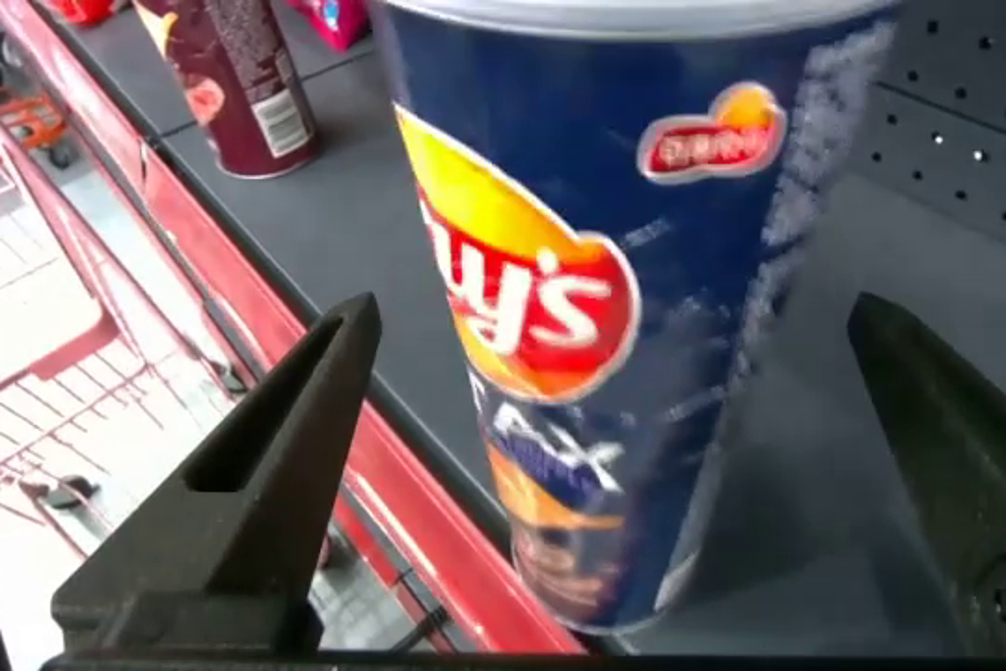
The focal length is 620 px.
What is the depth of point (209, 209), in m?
0.370
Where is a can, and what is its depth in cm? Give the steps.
Position in the image: (220, 43)
Edge pixels: (186, 100), (283, 48)
Apparent size = √((283 - 186)² + (100 - 48)²) = 110 px
True size ≈ 5.9 cm
Distance = focal length · true size / apparent size = 620 · 5.9 / 110 = 33.3 cm
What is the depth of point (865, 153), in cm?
36.2
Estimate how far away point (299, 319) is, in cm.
30.4
